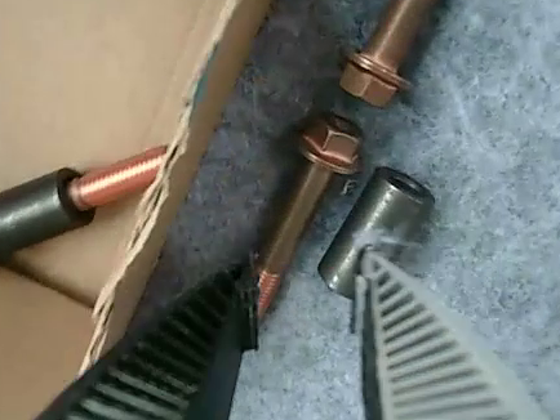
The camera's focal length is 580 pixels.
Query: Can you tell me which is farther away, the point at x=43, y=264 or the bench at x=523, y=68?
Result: The point at x=43, y=264.
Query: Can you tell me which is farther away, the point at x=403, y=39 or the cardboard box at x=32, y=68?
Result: The cardboard box at x=32, y=68.
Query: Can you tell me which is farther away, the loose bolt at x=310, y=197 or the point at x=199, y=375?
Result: The loose bolt at x=310, y=197.
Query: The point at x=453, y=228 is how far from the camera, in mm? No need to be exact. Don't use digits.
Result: One hundred sixty-three millimetres.
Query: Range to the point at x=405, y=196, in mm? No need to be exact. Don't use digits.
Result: One hundred forty-seven millimetres.
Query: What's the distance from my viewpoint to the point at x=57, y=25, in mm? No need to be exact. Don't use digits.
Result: One hundred sixty millimetres.
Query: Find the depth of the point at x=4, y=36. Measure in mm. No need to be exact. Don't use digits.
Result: One hundred sixty-four millimetres.
